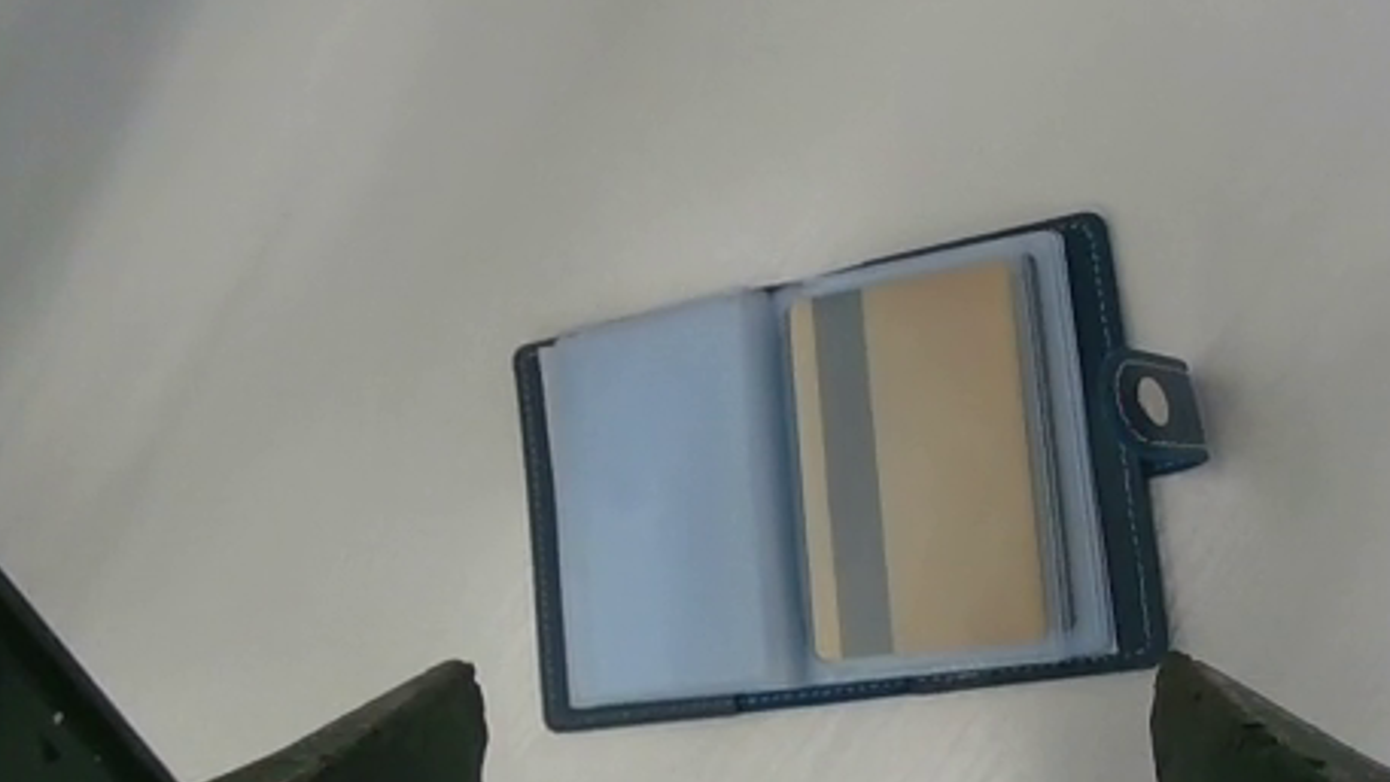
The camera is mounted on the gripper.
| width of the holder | 10.0 centimeters. |
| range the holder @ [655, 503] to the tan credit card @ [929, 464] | 7.2 centimeters. |
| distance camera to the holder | 29.7 centimeters. |
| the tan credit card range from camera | 27.0 centimeters. |
